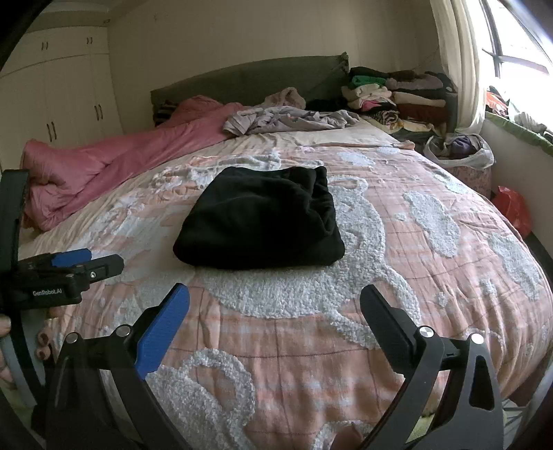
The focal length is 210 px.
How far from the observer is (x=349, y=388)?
12.8 cm

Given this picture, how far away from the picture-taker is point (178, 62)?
170.6 centimetres

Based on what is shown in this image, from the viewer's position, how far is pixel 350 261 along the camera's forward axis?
0.230m

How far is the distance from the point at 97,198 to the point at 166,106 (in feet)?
5.192

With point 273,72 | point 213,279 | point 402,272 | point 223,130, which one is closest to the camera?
point 402,272

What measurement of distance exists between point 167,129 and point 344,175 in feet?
3.294

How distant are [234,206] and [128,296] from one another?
7.53 inches

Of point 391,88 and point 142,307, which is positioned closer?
point 142,307

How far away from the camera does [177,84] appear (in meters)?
1.764

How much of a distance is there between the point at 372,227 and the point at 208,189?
0.253 meters

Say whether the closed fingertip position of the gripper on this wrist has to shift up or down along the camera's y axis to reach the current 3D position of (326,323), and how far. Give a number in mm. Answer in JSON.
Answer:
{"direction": "down", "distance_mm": 52}

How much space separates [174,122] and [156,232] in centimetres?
167.7

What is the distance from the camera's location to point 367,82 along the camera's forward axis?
1330 millimetres

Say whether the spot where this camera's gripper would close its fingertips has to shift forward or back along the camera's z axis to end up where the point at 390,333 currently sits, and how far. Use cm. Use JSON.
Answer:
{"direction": "back", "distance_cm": 5.9}

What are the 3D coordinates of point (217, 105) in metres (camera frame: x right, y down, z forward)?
(-0.507, -1.084, 1.616)

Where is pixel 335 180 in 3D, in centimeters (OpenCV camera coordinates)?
(12.7, -9.8, 42.4)

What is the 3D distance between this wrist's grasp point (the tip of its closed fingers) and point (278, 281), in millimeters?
98

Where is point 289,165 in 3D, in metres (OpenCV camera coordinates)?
(0.037, -0.160, 0.534)

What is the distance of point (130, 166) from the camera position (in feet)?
2.645

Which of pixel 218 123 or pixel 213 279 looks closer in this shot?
pixel 213 279

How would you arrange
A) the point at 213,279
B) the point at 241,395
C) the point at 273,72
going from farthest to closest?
the point at 273,72 → the point at 213,279 → the point at 241,395

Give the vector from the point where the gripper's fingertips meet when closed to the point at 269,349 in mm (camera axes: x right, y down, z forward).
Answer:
(-6, 72, 38)

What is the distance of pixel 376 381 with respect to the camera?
0.126 metres

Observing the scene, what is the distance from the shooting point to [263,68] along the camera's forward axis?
166.5 centimetres

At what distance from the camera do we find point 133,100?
192.2cm

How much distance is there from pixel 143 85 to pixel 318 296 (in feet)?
9.739

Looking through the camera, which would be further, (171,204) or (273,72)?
(273,72)
